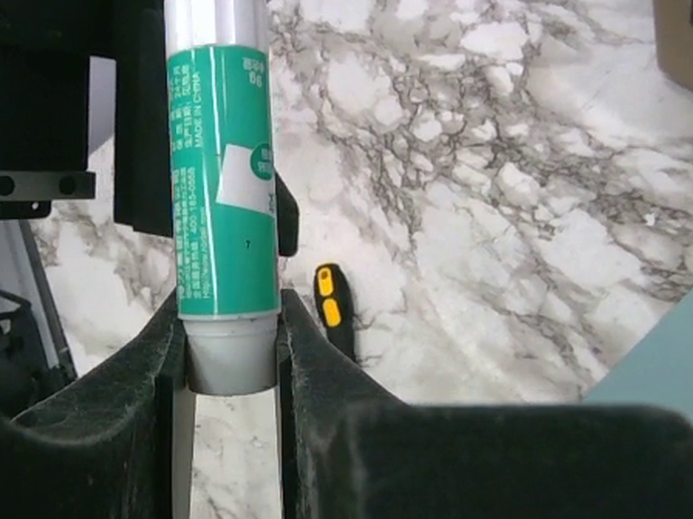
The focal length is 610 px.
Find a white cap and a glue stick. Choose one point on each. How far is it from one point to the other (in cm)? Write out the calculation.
White cap: at (206, 14), depth ≈ 10.6 cm
Glue stick: at (223, 173), depth ≈ 10.5 cm
Offset in the image plane ≈ 2.8 cm
Depth offset = 10.6 - 10.5 = 0.1 cm
Straight-line distance = √(offset in the image plane² + depth offset²) = √(2.8² + 0.1²) = 2.8 cm
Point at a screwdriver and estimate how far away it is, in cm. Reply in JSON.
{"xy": [333, 295], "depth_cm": 41.7}
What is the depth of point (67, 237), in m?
0.637
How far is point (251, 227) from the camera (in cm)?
10.6
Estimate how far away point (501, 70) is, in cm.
47.8
